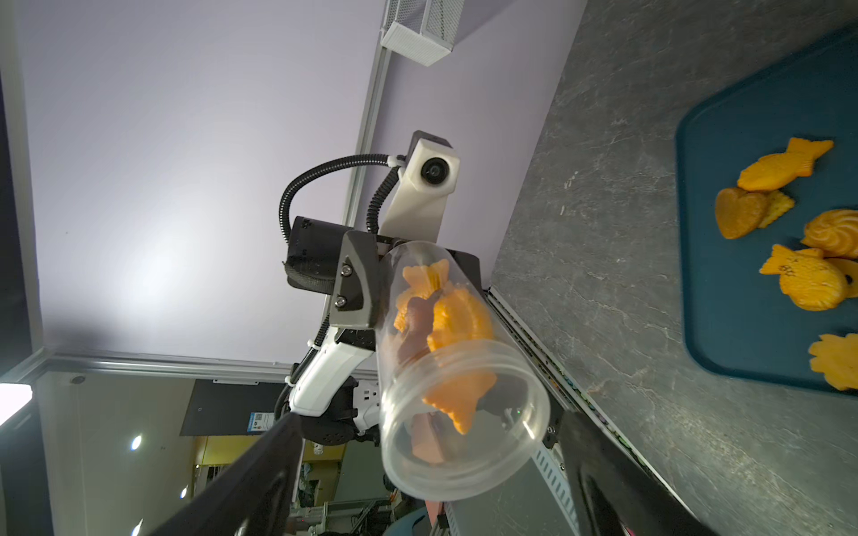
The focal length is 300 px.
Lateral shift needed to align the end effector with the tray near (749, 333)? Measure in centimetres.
Right: 32.0 centimetres.

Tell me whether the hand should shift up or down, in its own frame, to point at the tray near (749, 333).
Down.

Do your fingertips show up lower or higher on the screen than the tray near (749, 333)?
Lower.

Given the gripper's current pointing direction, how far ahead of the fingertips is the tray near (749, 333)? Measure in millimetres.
181 millimetres.

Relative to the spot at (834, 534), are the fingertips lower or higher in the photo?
Higher.

